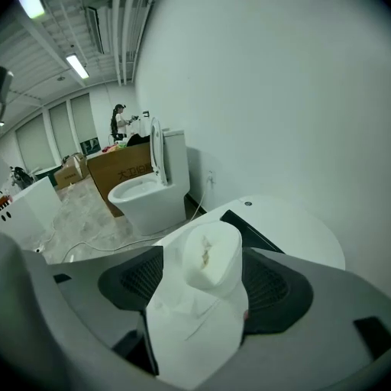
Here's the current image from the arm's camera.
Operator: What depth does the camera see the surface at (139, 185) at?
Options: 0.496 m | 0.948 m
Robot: 0.948 m
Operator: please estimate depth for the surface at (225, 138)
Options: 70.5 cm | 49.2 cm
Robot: 49.2 cm
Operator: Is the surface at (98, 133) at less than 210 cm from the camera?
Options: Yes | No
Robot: No
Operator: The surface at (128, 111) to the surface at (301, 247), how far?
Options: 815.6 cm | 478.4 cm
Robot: 478.4 cm
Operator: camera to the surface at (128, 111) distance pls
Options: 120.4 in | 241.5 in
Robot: 120.4 in
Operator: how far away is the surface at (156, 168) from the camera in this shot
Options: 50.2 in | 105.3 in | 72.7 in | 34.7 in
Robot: 34.7 in
